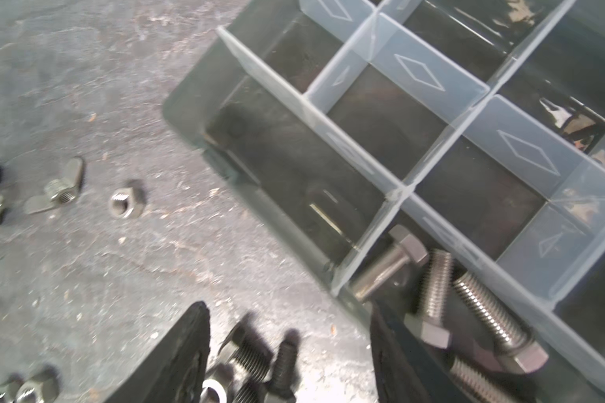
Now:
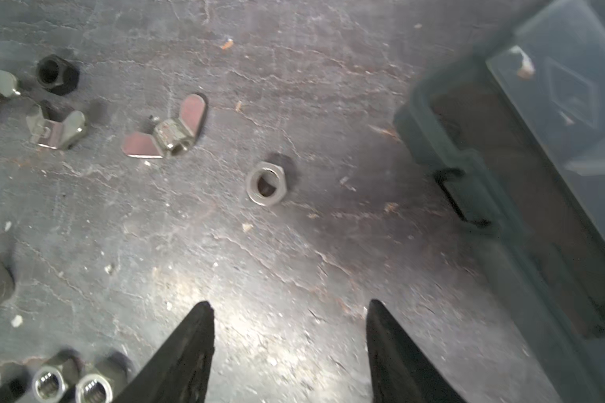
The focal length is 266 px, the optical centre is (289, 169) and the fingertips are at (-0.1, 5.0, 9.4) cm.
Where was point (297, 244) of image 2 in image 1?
[157, 241]
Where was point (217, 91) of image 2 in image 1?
[89, 151]
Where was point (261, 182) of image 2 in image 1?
[126, 204]
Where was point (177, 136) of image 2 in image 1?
[59, 189]
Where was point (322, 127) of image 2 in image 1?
[159, 152]
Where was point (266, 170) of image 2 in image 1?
[118, 193]
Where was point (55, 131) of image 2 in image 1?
out of view
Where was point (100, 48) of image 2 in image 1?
[14, 148]
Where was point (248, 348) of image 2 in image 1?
[136, 331]
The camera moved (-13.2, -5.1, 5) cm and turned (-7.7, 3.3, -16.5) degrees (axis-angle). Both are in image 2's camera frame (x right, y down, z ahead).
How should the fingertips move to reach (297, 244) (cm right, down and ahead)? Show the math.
Same point in image 1: (157, 241)
Lens distortion: small
With the camera's turn undone = (157, 241) rotated by (7.7, -3.3, 16.5) degrees = (130, 163)
Parallax in x = 130 − 297 = -167 px
Pixels from centre = 130 − 289 = -159 px
Depth = (focal length × move right − pixels from centre × move ahead) / parallax = (266 × (-13.2) − (-159) × 5) / (-167) = (-3511.2 − (-795)) / (-167) = -2716.2 / (-167) = 16.3 cm
Right of the camera ≈ 0.5 cm
Down from the camera ≈ 4.3 cm
From the fingertips = (right, down, depth) − fingertips = (0.5, 4.3, 16.3) − (-0.1, 5.0, 9.4) = (0.6, -0.7, 6.9) cm
If I closed now, would that point be between the fingertips? no
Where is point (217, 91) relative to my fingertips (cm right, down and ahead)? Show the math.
Same point in image 1: (89, 151)
Lens distortion: small
With the camera's turn undone = (89, 151) rotated by (7.7, -3.3, 16.5) degrees = (77, 50)
Parallax in x = 77 − 217 = -140 px
Pixels from centre = 77 − 289 = -212 px
Depth = (focal length × move right − pixels from centre × move ahead) / parallax = (266 × (-13.2) − (-212) × 5) / (-140) = (-3511.2 − (-1060)) / (-140) = -2451.2 / (-140) = 17.5 cm
Right of the camera ≈ -4.8 cm
Down from the camera ≈ -4.8 cm
From the fingertips = (right, down, depth) − fingertips = (-4.8, -4.8, 17.5) − (-0.1, 5.0, 9.4) = (-4.7, -9.8, 8.1) cm
If I closed now, would that point be between the fingertips? no
